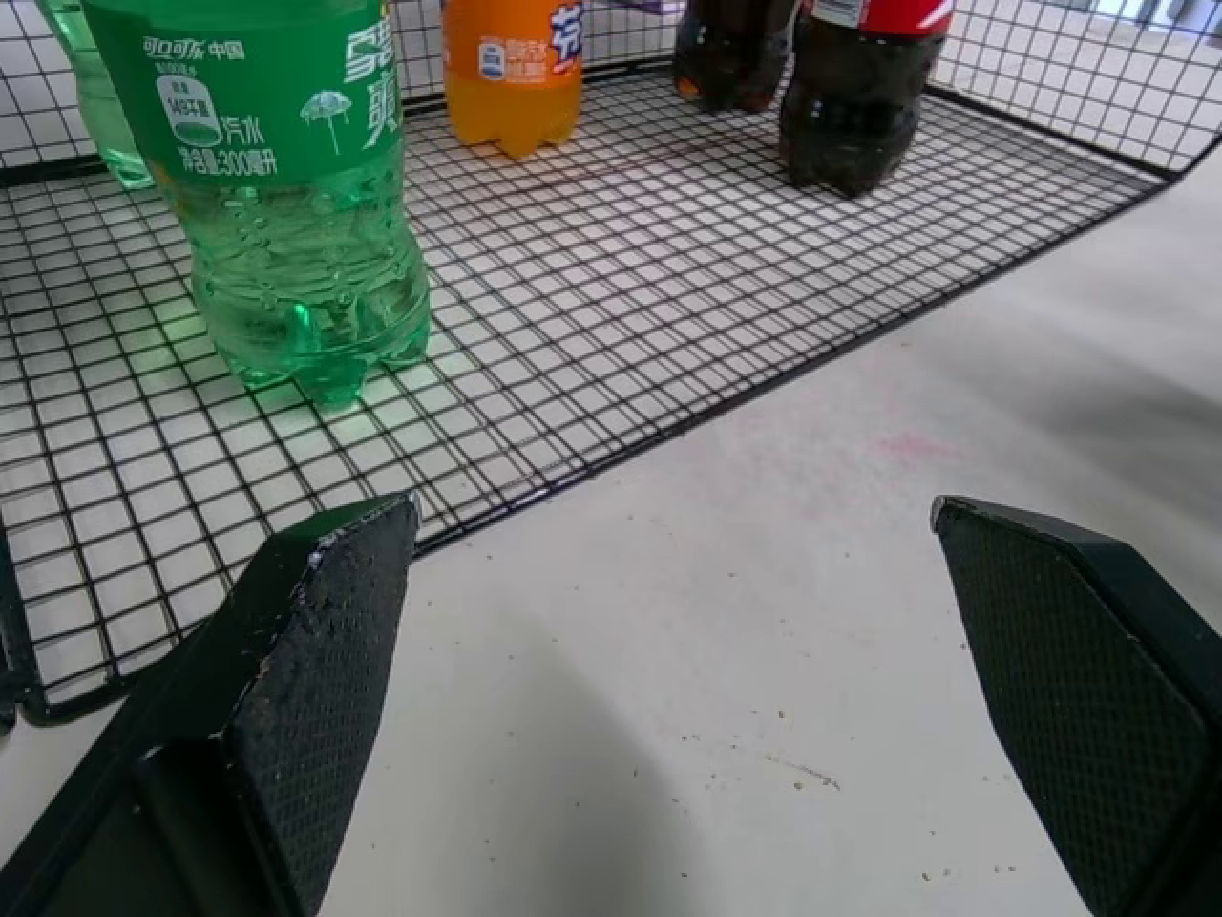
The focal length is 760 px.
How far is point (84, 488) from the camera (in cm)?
18.4
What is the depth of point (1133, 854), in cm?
6.4
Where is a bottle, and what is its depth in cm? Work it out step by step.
Position in the image: (510, 52)
Opposite edges: (445, 79), (579, 79)
Apparent size = 579 - 445 = 134 px
Real size ~ 5.7 cm
Distance from the camera = focal length * real size / apparent size = 760 * 5.7 / 134 = 32.3 cm
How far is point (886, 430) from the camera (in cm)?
21.7
